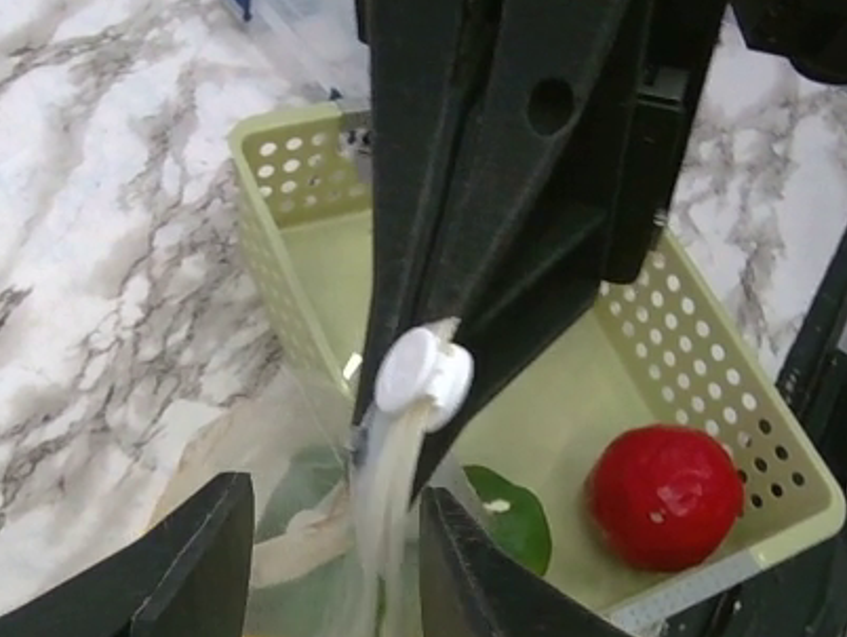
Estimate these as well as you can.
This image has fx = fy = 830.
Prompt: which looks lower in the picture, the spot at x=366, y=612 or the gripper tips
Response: The spot at x=366, y=612 is lower in the picture.

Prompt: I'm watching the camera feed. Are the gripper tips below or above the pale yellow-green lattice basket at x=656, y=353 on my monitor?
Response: In the 2D image, the gripper tips are below the pale yellow-green lattice basket at x=656, y=353.

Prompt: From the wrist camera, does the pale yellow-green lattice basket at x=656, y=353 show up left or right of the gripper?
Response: Confirmed: right.

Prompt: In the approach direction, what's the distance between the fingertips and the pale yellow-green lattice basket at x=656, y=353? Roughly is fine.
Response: Estimated 241 mm.

